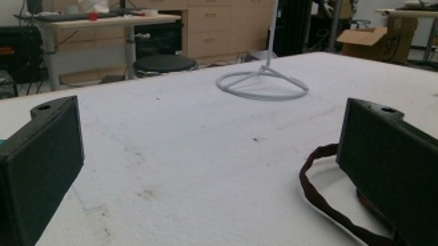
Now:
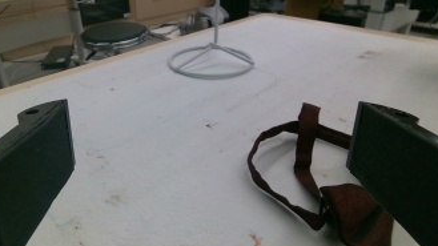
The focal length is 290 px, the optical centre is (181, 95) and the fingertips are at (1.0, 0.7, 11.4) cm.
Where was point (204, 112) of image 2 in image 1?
[251, 127]
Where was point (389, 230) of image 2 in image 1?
out of view
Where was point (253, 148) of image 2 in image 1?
[306, 163]
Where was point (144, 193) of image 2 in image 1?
[180, 192]
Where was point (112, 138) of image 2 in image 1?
[152, 139]
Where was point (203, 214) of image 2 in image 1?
[244, 223]
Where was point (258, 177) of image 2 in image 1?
[313, 191]
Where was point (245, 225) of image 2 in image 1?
[294, 242]
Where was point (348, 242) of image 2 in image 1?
out of view
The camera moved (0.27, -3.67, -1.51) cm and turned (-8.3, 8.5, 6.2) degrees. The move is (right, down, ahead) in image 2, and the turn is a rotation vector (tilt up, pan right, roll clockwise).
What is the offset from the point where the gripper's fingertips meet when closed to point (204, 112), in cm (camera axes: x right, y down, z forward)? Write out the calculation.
Same point in image 1: (251, 127)
Lens distortion: small
With the camera's turn undone = (251, 127) rotated by (8.3, -8.5, -6.2) degrees = (207, 79)
Parallax in y = 79 - 112 = -33 px
Pixels from centre = 79 - 95 = -16 px
Depth = (focal length * move down - pixels from centre * move ahead) / parallax = (290 * (-3.67) - (-16) * (-1.51)) / (-33) = (-1064.3 - 24.16) / (-33) = -1088.46 / (-33) = 33.0 cm
Right of the camera = (x - centre x) * depth / focal length = (204 - 181) * 33.0 / 290 = 2.6 cm
Down from the camera = (y - centre y) * depth / focal length = (112 - 95) * 33.0 / 290 = 1.9 cm
Offset = (right, down, depth) - fingertips = (2.6, 1.9, 33.0) - (1.0, 0.7, 11.4) = (1.6, 1.2, 21.6) cm
Is that point where the fingertips would close? no
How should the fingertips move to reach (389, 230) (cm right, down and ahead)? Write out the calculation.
Same point in image 1: out of view, so can't triangulate
Estimated depth ≈ 17.6 cm
Right of the camera ≈ 12.8 cm
Down from the camera ≈ 8.3 cm
Offset = (right, down, depth) - fingertips = (12.8, 8.3, 17.6) - (1.0, 0.7, 11.4) = (11.8, 7.6, 6.2) cm
Is that point where the fingertips would close? no
